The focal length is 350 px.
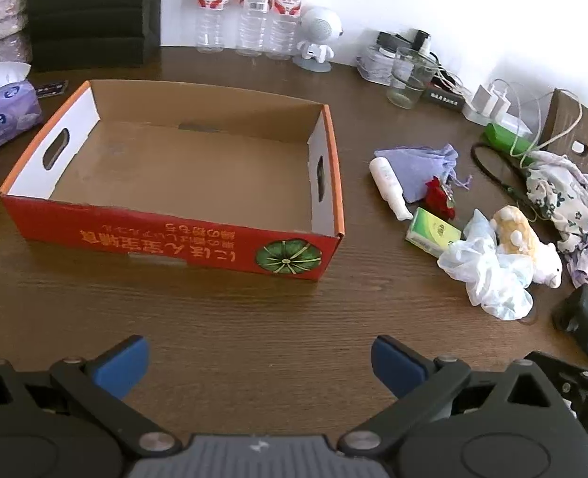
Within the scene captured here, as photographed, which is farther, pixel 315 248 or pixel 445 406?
pixel 315 248

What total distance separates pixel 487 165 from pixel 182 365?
623mm

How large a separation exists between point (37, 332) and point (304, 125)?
1.327 ft

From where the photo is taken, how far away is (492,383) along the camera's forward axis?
79mm

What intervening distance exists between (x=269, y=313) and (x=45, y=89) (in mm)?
574

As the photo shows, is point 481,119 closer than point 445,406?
No

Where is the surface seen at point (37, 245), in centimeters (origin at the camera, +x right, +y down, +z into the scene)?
(-27.2, 0.5, 30.3)

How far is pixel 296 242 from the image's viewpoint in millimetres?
300

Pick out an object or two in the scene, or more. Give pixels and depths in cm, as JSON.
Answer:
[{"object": "empty orange cardboard box", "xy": [325, 163], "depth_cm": 38.3}]

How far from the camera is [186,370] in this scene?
0.269 metres

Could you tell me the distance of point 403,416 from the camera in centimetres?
6.8

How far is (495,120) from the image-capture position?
68.8 centimetres

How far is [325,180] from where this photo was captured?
376 millimetres

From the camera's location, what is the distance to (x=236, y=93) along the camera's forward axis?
427mm

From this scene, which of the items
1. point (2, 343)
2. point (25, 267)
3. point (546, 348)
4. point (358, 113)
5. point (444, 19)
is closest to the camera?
point (2, 343)

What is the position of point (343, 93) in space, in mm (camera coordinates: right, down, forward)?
(99, -276, 629)

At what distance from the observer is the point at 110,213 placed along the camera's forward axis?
0.892 ft

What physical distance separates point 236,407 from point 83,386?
0.213 metres
